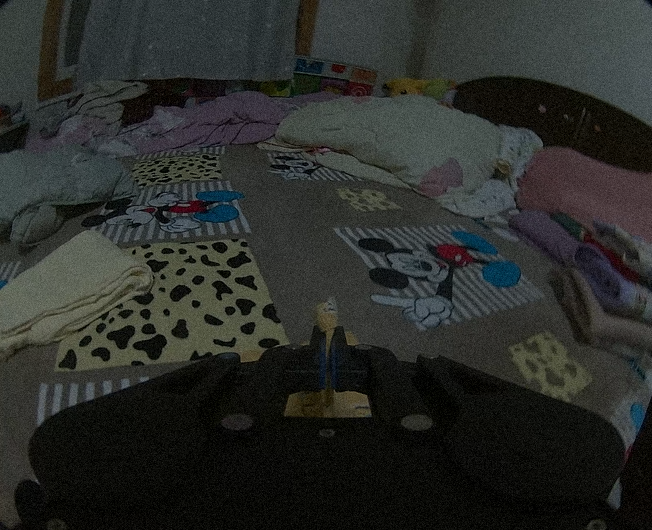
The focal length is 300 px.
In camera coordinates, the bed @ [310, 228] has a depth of 59.9 cm.
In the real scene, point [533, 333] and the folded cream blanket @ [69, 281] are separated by 72.7 cm, point to point.
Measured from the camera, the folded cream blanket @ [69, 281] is 31.3 cm away.
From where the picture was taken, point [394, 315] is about 42.3 cm away.
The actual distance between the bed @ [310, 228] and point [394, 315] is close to 26.1 cm.
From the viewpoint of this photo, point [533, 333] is 42.1 cm away.
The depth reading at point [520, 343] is 39.9 cm.
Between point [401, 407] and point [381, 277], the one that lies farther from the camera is point [381, 277].
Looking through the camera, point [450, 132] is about 90.3 cm away.
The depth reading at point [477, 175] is 88.7 cm.
